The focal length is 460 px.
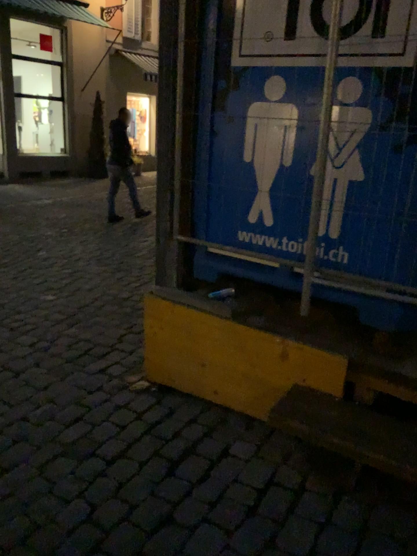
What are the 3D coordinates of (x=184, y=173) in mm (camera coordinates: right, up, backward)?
(-120, 513, -2430)

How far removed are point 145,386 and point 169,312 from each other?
1.51ft

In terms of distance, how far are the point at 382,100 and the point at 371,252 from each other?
58 centimetres

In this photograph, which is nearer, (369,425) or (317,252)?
(369,425)

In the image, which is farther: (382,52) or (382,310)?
(382,310)

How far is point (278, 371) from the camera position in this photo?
6.79 feet

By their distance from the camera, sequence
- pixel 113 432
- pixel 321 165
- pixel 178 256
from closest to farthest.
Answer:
1. pixel 321 165
2. pixel 113 432
3. pixel 178 256

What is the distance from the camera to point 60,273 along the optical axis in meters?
4.50

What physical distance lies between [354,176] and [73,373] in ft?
6.09

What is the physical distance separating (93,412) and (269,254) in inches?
45.7

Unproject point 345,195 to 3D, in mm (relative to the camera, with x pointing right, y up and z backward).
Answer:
(564, 313, -1902)

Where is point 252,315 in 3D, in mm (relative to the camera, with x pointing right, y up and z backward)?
(213, -207, -2238)

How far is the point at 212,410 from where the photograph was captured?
7.48 feet

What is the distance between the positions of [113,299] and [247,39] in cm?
246

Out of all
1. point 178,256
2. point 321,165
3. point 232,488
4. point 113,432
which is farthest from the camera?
point 178,256

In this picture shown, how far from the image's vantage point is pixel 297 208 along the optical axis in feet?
6.66

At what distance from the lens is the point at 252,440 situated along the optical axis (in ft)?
6.74

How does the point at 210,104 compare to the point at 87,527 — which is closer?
the point at 87,527

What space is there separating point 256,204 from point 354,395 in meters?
0.94

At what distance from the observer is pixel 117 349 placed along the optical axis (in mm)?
2988

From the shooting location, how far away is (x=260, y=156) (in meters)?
2.07

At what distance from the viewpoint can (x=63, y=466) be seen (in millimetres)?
1939

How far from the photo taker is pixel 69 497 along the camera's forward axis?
5.83 feet
